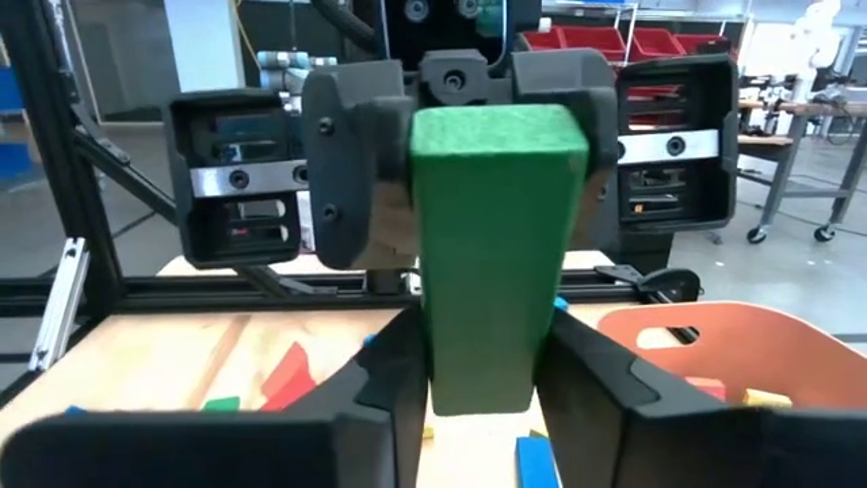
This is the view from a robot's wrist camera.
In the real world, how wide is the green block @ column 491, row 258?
2.4cm
